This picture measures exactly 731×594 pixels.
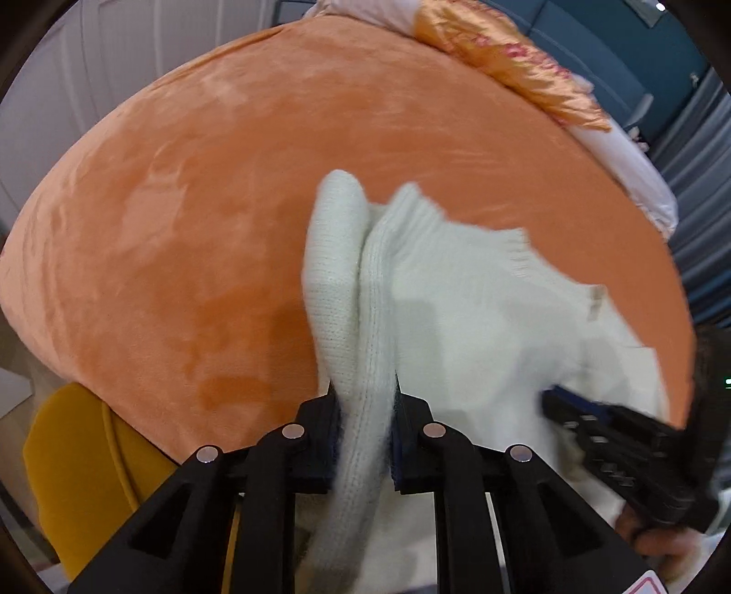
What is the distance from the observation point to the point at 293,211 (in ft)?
0.62

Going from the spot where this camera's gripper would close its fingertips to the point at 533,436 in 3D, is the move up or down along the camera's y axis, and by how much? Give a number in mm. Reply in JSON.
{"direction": "down", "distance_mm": 59}

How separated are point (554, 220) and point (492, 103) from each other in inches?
14.15

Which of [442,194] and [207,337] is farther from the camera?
[442,194]

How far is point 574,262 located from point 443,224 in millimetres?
213

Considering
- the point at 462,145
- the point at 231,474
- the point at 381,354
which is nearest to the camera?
the point at 231,474

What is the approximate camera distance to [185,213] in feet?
0.54

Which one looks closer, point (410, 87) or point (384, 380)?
point (384, 380)

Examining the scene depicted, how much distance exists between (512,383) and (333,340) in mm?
140

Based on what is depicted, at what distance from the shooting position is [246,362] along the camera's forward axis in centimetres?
14.2

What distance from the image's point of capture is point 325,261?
0.452ft

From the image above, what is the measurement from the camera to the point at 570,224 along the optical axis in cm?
32.6

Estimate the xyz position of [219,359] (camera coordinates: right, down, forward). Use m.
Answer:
(-0.079, 0.027, 0.138)

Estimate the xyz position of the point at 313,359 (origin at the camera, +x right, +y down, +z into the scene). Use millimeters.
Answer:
(-30, 28, 154)

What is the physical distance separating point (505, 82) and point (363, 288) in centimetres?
97.7

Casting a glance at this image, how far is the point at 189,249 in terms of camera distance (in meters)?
0.16

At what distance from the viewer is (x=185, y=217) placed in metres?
0.16

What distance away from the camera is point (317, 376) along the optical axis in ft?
0.49

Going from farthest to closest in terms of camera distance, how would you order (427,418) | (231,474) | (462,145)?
(462,145) → (427,418) → (231,474)

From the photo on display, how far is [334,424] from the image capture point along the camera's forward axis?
0.09 m

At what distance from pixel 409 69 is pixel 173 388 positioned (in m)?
0.61

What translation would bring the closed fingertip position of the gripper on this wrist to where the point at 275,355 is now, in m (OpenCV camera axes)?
(-0.049, -0.010, 0.018)

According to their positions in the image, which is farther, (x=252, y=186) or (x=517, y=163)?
(x=517, y=163)

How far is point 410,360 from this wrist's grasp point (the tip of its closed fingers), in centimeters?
4.5

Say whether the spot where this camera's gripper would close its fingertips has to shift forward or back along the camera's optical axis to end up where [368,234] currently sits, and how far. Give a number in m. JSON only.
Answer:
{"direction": "forward", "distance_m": 0.034}

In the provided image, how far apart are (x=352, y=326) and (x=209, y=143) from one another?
0.22 m

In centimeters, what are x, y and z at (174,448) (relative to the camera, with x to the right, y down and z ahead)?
(-10.1, 7.3, 11.2)
